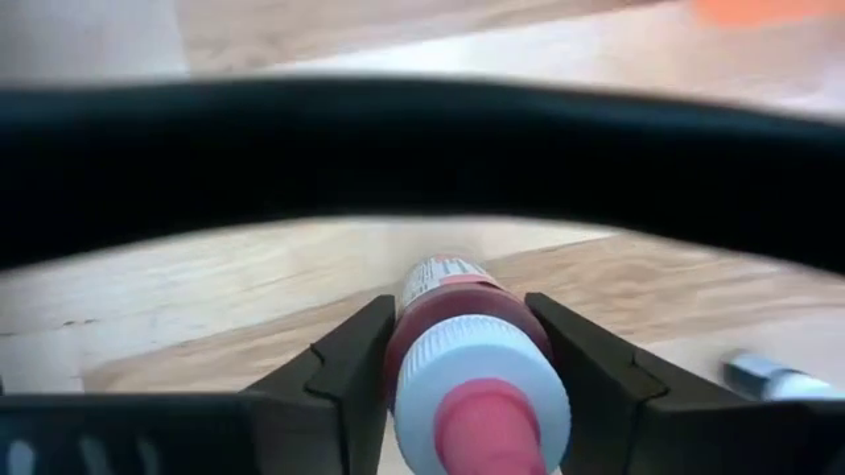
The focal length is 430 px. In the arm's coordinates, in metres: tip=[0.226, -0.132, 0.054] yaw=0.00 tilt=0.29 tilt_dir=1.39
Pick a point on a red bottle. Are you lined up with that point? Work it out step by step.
Red bottle: at (461, 346)
Going straight down, the gripper lands at: (464, 316)
Gap right in the picture ≈ -0.007 m
Gap up in the picture ≈ 0.005 m, ignoring height (the point only appears below the landing spot because of the viewpoint)
Picture right, in the arm's axes = (cos(yaw), sin(yaw)) = (cos(0.00), sin(0.00)) = (1.000, 0.000)
Picture up, in the arm's axes = (-sin(yaw), cos(yaw)) = (0.000, 1.000)
Move = gap right · picture right + gap up · picture up = -0.007 · (1.000, 0.000) + 0.005 · (0.000, 1.000) = (-0.007, 0.005) m
Goal = tip + move = (0.226, -0.132) + (-0.007, 0.005) = (0.219, -0.127) m
Distance to move = √((-0.007)² + 0.005²) = 0.009 m
Lined up (within 0.02 m)? 0.009 < 0.02, so yes
